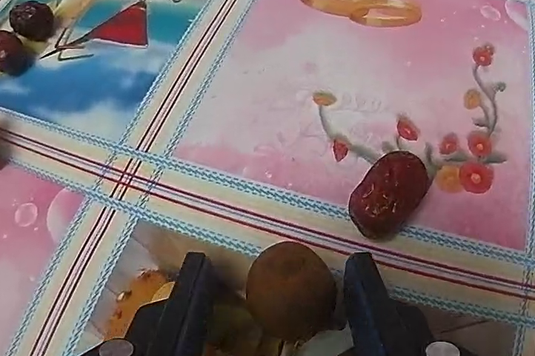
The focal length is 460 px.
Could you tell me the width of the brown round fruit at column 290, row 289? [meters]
Maybe 0.023 meters.
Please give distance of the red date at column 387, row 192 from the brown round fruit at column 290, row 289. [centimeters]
Around 3.8 centimeters, point to point.
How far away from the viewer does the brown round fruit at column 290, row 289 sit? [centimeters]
About 11.0 centimeters.
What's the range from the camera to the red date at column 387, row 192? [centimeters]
It's 12.5 centimeters away.
